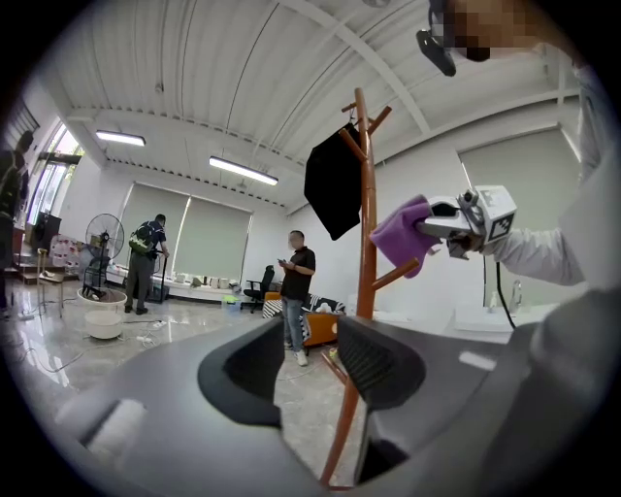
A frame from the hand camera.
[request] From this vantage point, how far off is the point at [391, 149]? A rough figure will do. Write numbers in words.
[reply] One hundred fifty-eight centimetres.
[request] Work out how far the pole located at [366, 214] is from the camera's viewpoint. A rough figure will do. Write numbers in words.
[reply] Twenty-nine centimetres.
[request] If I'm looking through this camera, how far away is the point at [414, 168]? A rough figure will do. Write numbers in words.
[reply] One hundred fifty centimetres.
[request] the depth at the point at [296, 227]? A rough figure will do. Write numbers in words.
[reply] Three hundred sixty-nine centimetres.
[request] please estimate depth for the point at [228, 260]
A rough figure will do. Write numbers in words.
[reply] Three hundred thirty-nine centimetres.
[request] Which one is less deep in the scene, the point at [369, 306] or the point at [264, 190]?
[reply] The point at [369, 306].
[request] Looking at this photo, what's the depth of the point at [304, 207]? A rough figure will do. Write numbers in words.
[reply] Three hundred fifty-nine centimetres.
